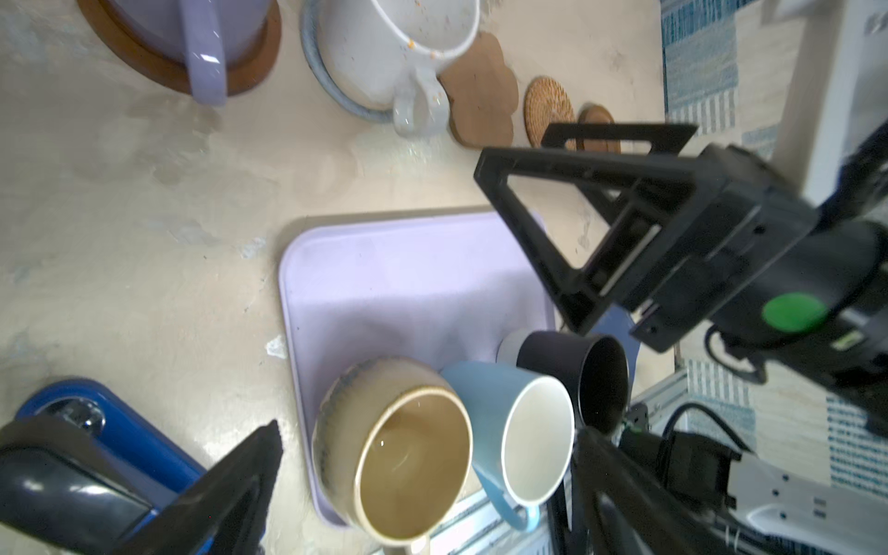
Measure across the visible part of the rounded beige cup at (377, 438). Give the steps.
True size ≈ 10.7 cm
Opposite edges: (321, 404), (461, 489)
Size in the image = √((461 − 321)² + (489 − 404)²) = 164 px
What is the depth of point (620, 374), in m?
0.305
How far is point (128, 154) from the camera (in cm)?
18.6
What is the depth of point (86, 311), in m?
0.175
